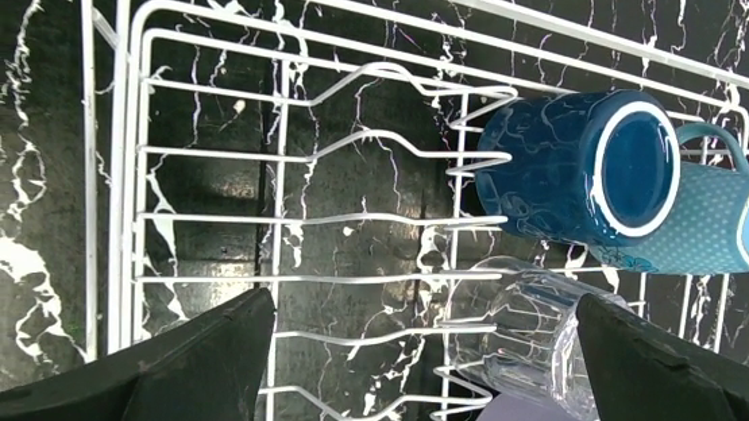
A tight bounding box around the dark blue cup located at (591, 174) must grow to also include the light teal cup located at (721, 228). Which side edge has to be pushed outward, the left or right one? right
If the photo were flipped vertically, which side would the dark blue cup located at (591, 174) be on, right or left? right
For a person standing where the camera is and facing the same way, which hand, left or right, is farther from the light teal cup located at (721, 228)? left
